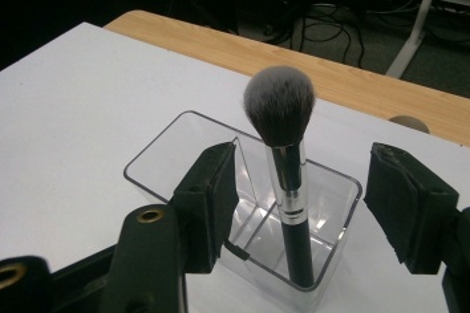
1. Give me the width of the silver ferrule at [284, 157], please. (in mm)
18 millimeters wide.
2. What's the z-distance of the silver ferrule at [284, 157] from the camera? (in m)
0.145 meters, roughly.
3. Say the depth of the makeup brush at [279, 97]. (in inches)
5.0 inches, roughly.
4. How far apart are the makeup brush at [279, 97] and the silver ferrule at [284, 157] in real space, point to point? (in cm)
Close to 3.2 centimeters.
